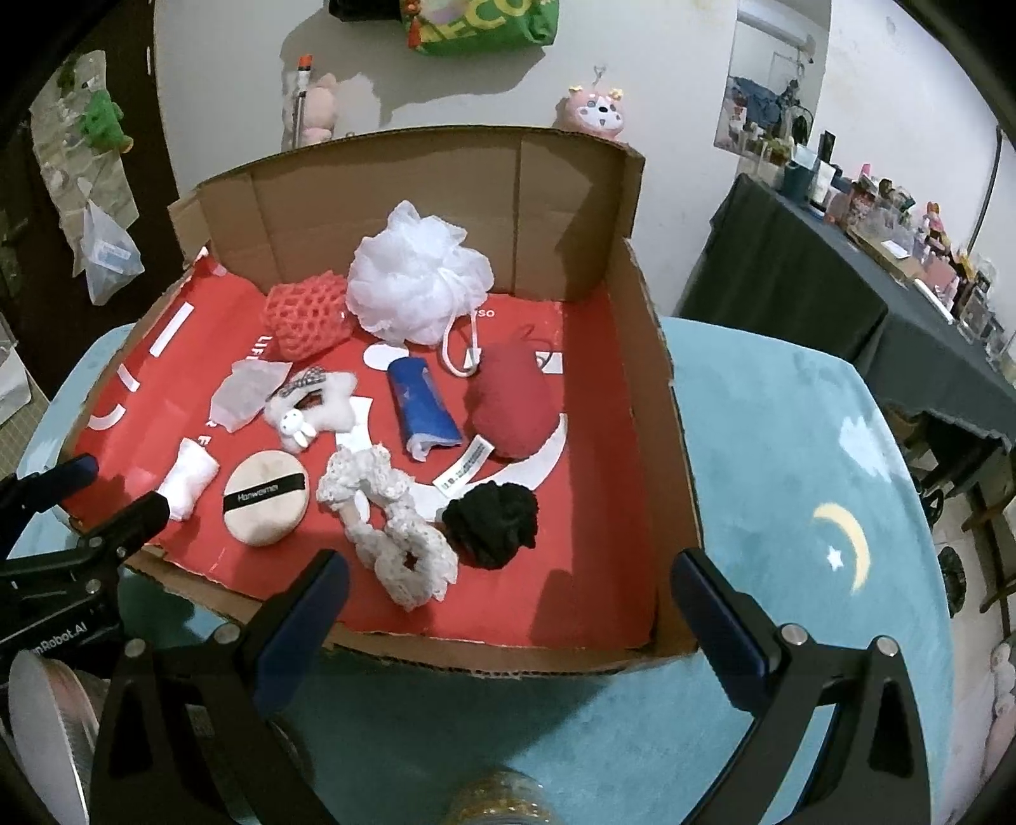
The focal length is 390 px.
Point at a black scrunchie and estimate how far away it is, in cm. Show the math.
Position in the image: (492, 520)
Edges: (460, 544), (535, 499)
Apparent span = √((535 - 460)² + (544 - 499)²) = 87 px
Real span ≈ 3.7 cm
Depth = focal length · real span / apparent span = 390 · 3.7 / 87 = 16.6 cm
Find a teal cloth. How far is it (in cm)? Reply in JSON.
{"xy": [629, 749], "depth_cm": 12.5}
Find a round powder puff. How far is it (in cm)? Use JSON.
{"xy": [266, 494], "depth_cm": 17.3}
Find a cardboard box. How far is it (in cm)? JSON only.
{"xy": [548, 202], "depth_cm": 23.1}
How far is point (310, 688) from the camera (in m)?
0.135
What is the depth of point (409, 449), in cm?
19.9
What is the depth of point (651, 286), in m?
1.115
